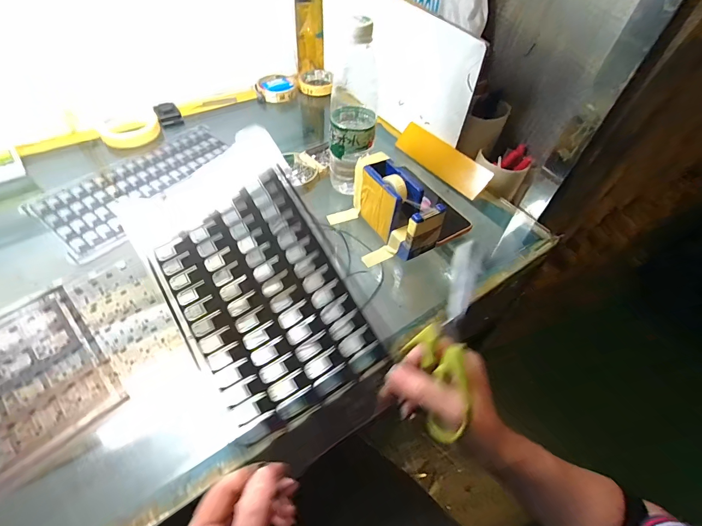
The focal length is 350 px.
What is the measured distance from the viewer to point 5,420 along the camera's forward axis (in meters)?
0.31

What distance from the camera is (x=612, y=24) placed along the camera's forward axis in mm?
392

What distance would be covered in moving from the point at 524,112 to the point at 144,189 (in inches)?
24.78

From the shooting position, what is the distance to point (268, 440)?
273 millimetres

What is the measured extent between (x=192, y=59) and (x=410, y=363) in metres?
0.80

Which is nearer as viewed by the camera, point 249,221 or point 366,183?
point 249,221

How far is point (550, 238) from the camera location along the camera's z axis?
19.94 inches

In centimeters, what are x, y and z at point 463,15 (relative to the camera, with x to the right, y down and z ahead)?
(18.4, -40.5, 56.4)

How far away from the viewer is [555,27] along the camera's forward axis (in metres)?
0.51

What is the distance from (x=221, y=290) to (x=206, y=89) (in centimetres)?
66.3

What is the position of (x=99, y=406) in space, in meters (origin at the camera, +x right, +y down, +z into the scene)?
(-0.237, 0.135, 0.325)

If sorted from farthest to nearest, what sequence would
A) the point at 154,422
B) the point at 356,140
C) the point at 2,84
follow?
1. the point at 2,84
2. the point at 356,140
3. the point at 154,422

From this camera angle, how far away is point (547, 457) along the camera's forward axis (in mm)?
308

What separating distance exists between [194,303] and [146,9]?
0.69 meters

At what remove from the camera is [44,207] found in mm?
488

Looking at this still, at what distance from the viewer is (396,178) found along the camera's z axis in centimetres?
43.4

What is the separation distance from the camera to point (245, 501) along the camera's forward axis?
239 millimetres

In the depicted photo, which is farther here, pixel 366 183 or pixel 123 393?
pixel 366 183

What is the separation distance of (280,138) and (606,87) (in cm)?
74.5

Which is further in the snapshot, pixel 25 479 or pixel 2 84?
pixel 2 84

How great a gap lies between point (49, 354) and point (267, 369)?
0.24 m

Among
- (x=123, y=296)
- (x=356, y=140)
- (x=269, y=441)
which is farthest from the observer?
(x=356, y=140)

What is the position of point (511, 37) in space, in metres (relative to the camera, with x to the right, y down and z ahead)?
(0.269, -0.377, 0.578)
